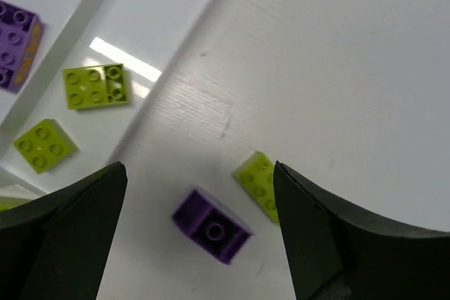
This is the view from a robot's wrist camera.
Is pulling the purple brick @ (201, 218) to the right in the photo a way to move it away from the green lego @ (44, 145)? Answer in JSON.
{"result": "yes"}
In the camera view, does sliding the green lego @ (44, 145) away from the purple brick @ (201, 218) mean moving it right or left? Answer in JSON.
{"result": "left"}
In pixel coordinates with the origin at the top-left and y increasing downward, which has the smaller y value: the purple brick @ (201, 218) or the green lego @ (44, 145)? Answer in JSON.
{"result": "the green lego"}
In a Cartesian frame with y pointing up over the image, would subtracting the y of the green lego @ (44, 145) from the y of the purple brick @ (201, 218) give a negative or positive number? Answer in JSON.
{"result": "negative"}
